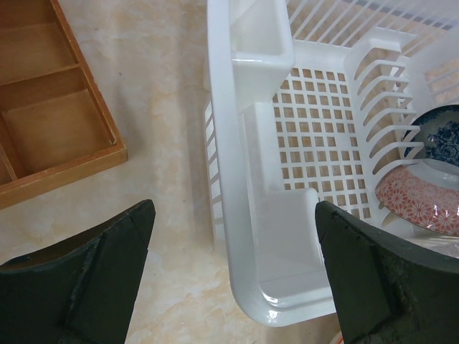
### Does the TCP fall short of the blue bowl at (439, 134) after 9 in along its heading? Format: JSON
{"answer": false}

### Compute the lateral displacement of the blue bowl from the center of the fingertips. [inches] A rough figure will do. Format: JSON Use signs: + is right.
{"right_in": 9}

